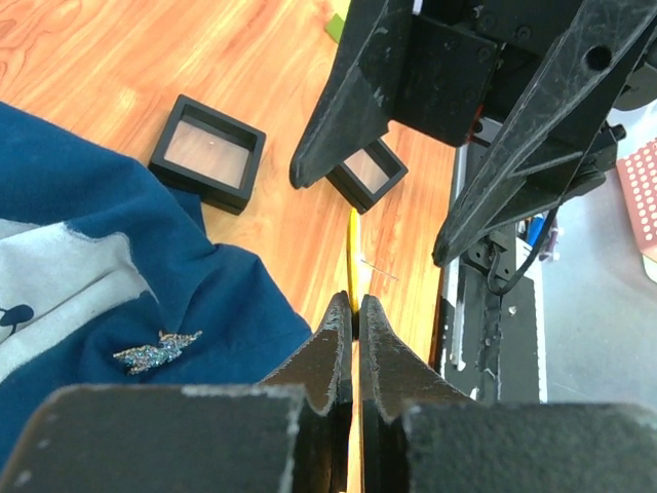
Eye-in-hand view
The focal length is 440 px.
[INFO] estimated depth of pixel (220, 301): 25 cm
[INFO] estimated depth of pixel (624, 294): 56 cm
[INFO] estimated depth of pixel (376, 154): 43 cm
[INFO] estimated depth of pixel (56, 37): 33 cm
